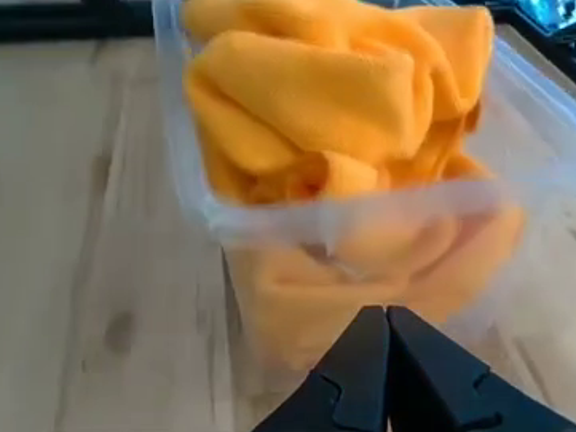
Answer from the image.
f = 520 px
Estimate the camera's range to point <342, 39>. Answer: 226 millimetres
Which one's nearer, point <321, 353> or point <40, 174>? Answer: Point <321, 353>
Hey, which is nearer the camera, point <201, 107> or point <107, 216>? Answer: Point <201, 107>
